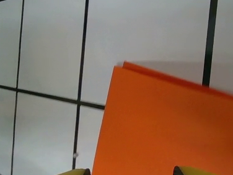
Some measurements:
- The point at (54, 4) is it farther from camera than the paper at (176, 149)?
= Yes.
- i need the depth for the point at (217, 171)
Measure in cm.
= 11.9
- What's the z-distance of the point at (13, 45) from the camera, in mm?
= 266
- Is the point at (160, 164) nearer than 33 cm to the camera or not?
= Yes.
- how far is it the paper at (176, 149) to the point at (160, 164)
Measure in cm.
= 1.5
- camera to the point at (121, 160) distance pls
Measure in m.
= 0.161
